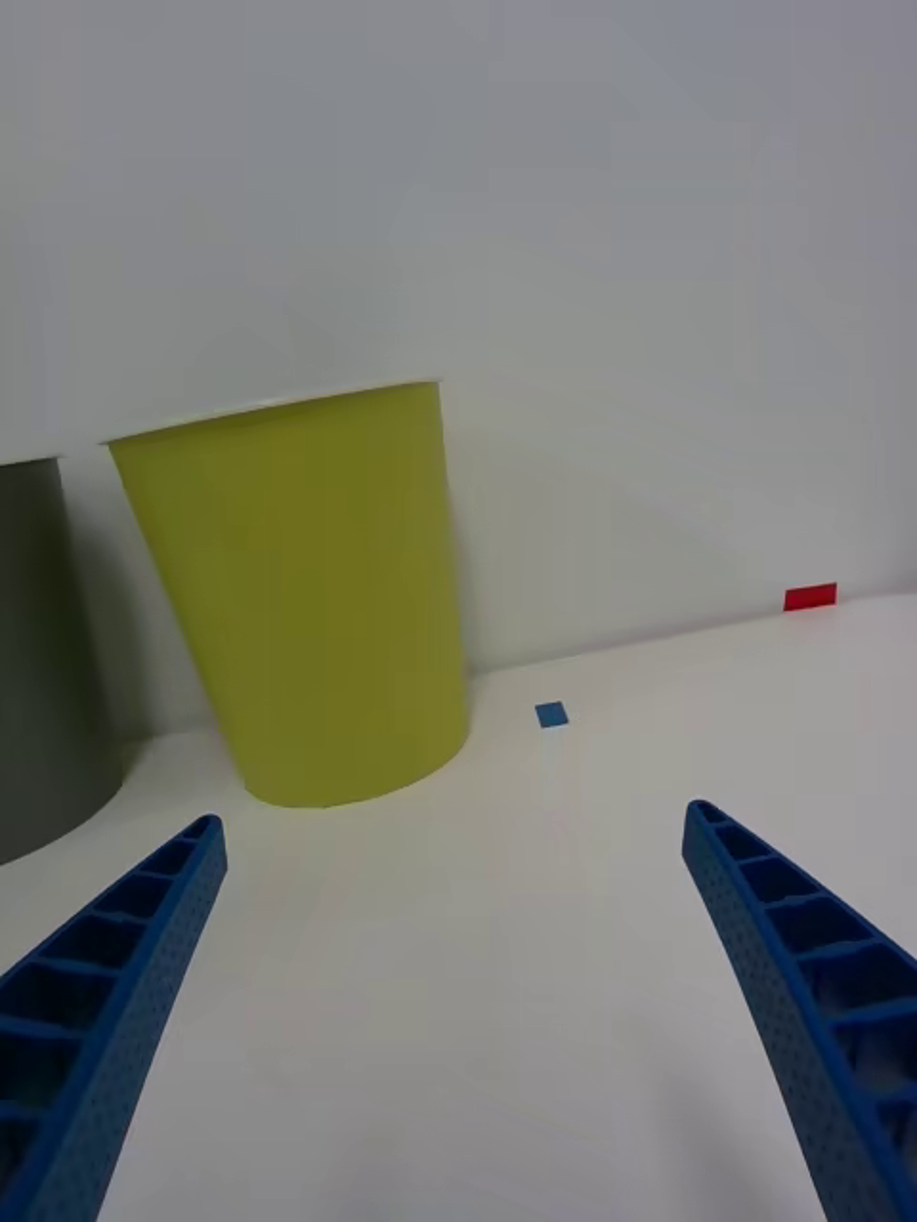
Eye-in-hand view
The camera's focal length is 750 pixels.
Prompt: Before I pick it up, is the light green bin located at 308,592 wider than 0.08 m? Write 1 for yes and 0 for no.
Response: 1

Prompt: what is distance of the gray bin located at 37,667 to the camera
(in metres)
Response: About 0.448 m

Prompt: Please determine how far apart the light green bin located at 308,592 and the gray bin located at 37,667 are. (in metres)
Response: About 0.182 m

